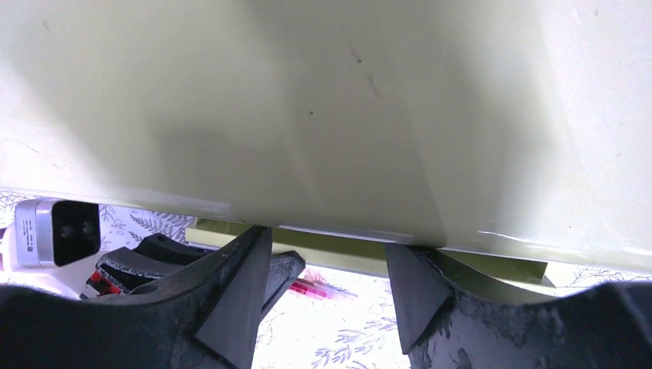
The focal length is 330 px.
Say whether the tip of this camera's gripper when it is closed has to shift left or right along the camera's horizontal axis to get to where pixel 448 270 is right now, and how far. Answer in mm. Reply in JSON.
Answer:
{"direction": "right", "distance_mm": 33}

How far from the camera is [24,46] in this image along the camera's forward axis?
0.096 m

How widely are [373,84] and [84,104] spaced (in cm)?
8.6

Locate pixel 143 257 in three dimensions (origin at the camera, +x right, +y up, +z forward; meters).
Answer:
(-0.119, -0.045, 0.212)

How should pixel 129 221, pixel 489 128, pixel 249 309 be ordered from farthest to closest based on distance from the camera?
pixel 129 221 > pixel 249 309 > pixel 489 128

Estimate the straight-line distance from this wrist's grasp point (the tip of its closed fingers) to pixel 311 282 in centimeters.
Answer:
17.8

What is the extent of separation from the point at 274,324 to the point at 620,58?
0.327 metres

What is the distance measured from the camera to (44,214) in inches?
7.84

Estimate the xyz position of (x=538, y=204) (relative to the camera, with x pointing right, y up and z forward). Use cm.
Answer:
(5.7, -0.4, 9.0)

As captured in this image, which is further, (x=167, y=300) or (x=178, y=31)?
(x=178, y=31)

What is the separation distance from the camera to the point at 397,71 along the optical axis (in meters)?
0.084

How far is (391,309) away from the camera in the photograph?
0.311m

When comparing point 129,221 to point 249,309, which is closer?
point 249,309

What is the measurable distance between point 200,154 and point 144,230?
0.264m

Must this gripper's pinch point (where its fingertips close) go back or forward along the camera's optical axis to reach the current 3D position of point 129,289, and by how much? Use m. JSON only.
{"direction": "forward", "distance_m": 0.050}

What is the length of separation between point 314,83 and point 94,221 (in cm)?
22.5

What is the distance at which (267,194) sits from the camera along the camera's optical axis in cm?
10.1

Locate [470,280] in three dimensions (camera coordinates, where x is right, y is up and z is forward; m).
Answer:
(0.034, -0.023, 0.080)

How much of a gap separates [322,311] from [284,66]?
0.911 feet

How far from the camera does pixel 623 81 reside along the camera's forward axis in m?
0.078

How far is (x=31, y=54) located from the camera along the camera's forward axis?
9.7 cm

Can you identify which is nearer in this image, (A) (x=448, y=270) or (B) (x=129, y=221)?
(A) (x=448, y=270)

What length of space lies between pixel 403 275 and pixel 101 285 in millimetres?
187

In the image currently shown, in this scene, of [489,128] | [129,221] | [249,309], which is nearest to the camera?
[489,128]

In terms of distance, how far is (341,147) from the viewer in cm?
9.3

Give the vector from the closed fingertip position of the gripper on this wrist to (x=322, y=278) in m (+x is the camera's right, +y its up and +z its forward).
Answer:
(-0.005, -0.066, 0.160)

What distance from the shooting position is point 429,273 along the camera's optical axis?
0.087 metres
